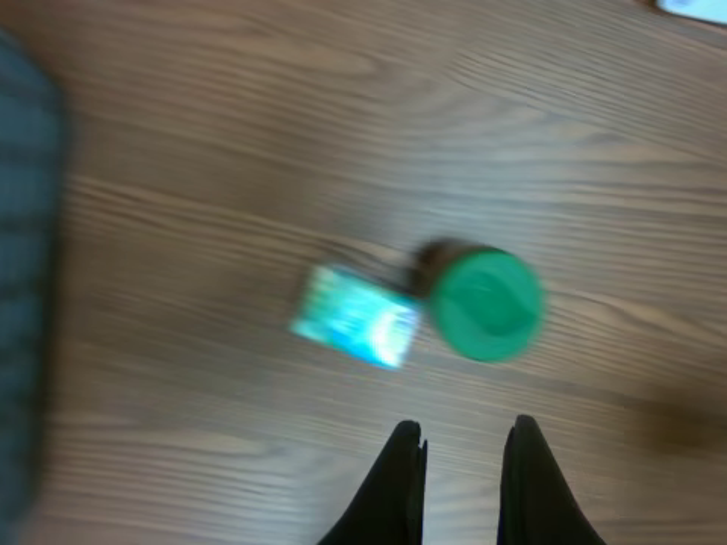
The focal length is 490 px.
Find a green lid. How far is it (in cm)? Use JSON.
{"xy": [485, 302], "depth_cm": 27.9}
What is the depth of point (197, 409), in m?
0.351
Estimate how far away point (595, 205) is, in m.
0.368
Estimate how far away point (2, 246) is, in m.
0.249
